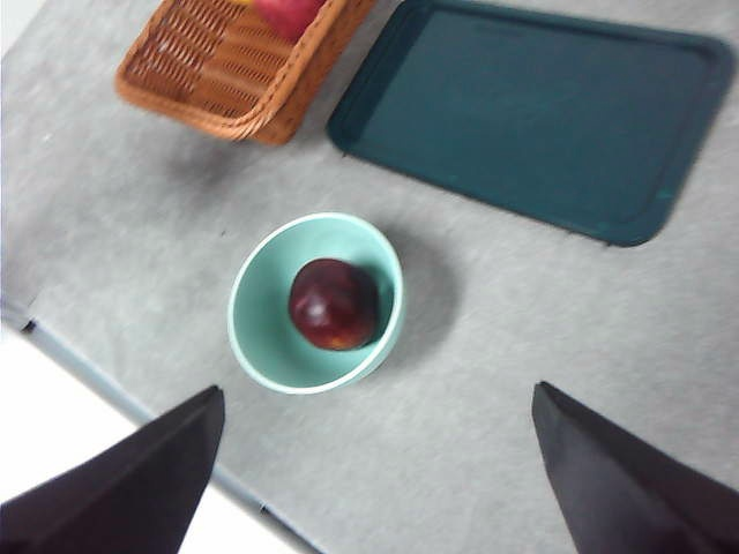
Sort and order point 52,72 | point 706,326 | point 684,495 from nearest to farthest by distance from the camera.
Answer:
point 684,495, point 706,326, point 52,72

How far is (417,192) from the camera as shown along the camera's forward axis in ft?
1.294

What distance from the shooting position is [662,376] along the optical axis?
0.968 ft

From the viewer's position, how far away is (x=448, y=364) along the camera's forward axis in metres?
0.340

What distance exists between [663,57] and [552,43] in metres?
0.078

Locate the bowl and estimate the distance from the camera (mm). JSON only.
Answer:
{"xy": [260, 300], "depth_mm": 370}

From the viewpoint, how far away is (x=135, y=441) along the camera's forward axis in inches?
3.71

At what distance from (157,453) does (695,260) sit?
318 mm

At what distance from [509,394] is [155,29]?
443 millimetres

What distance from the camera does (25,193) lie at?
0.561 metres

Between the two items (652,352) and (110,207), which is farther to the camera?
(110,207)

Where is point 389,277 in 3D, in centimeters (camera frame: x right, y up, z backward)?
(0.8, -0.2, -35.5)

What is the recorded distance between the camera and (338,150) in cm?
43.3

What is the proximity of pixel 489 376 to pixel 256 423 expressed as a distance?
0.168 meters

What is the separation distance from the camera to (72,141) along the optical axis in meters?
0.565

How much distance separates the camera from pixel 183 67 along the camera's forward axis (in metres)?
0.503

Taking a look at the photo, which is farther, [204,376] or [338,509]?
[204,376]

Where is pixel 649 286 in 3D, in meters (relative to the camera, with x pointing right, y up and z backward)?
(0.163, -0.007, -0.315)
